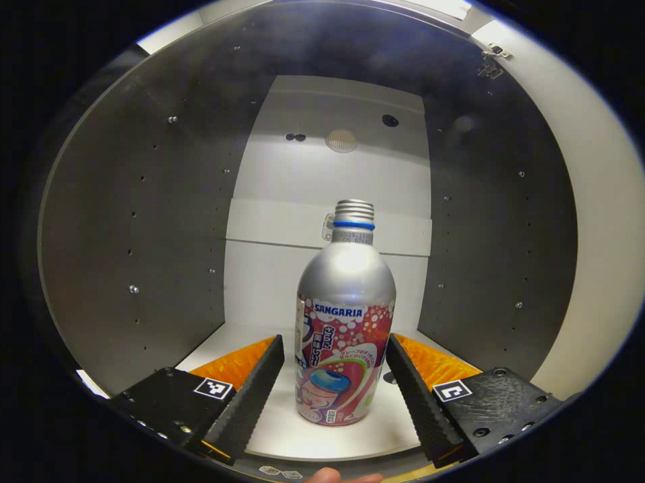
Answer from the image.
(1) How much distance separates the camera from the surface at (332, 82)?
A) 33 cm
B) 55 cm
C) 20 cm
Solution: A
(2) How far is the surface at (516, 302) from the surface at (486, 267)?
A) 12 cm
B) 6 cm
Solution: B
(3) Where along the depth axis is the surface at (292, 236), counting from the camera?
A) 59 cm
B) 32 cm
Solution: B
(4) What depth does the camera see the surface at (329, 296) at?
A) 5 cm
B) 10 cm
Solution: B
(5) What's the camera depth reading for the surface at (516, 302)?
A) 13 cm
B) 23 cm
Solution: A
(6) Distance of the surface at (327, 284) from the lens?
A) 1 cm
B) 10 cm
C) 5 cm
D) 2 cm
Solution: B
